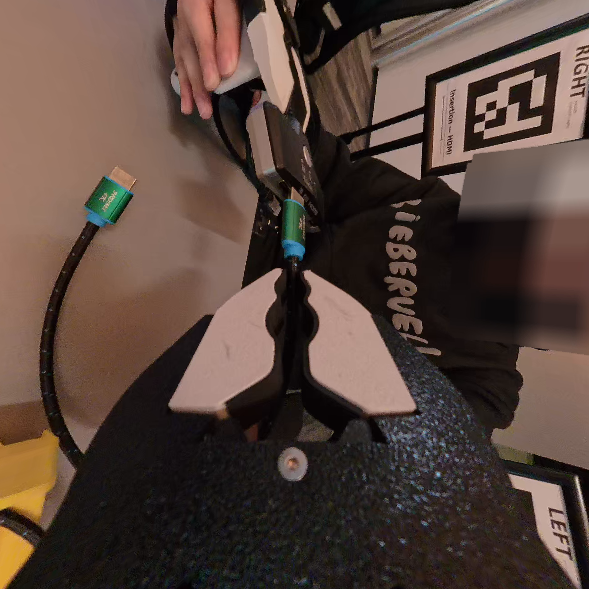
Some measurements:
The real-world distance between point (x=124, y=269) and point (x=102, y=220) is approximately 0.049 m.
Relative to the camera, point (x=124, y=269) sits at a depth of 0.224 m.
Relative to the camera, point (x=102, y=220) sits at a depth of 0.189 m.
In this image, the depth of point (x=217, y=53) is roughly 0.175 m.
The nearer to the camera, of point (x=297, y=311) and point (x=511, y=69), is point (x=297, y=311).
Point (x=30, y=205) has a depth from the camera of 0.173 m.
Looking through the camera, point (x=221, y=238) is about 0.315 m away.
Point (x=217, y=53) and point (x=297, y=311) sit about 0.193 m from each other.
